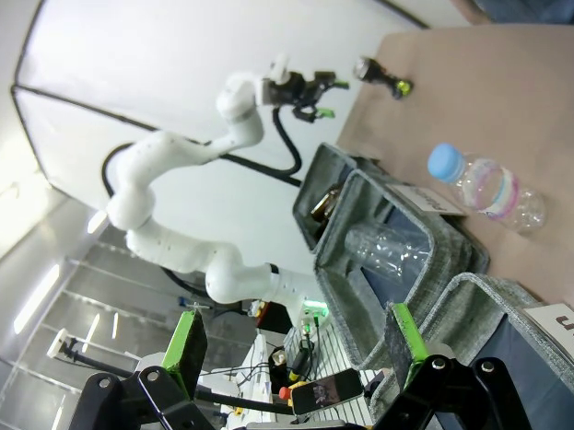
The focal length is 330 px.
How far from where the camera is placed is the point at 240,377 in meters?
1.245

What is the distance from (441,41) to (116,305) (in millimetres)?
4373

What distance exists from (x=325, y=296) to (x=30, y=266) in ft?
12.705

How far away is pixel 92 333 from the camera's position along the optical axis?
3398 millimetres

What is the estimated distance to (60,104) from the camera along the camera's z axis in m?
1.311

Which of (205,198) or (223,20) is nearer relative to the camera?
(223,20)

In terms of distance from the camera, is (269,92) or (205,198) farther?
(205,198)

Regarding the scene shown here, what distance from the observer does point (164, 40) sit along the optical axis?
3.890 ft

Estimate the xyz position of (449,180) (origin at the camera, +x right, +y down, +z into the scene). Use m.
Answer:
(0.145, -0.032, 0.275)

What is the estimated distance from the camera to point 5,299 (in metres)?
2.557

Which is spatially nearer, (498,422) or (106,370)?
(498,422)

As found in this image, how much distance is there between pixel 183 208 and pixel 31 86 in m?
1.059

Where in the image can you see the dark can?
[325, 204]

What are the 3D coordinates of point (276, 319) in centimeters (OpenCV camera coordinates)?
(-7.7, 80.0, 249.5)

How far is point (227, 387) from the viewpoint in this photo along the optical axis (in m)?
1.224

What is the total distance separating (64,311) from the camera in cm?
338.9

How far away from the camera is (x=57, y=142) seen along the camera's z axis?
1.500 metres

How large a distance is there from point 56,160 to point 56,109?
0.393m
